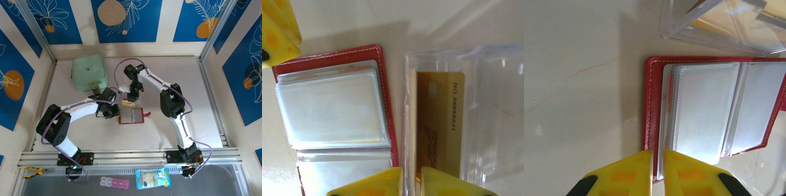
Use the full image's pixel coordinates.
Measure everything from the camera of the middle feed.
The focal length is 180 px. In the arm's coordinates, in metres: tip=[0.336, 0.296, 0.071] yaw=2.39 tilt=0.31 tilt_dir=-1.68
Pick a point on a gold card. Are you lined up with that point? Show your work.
Gold card: at (440, 120)
Spot straight below the gripper: (424, 138)
Error right in the picture: about 0.013 m
Error up in the picture: about 0.026 m
Picture right, in the arm's axes = (cos(yaw), sin(yaw)) = (cos(2.39), sin(2.39)) = (-0.731, 0.683)
Picture up, in the arm's axes = (-sin(yaw), cos(yaw)) = (-0.683, -0.731)
Move = error right * picture right + error up * picture up = 0.013 * (-0.731, 0.683) + 0.026 * (-0.683, -0.731) = (-0.027, -0.010) m
Target = tip + move = (0.336, 0.296) + (-0.027, -0.010) = (0.309, 0.286) m
Length of the move = sqrt((-0.027)^2 + (-0.010)^2) = 0.029 m
Lined up (within 0.02 m)? 0.029 >= 0.02, so no
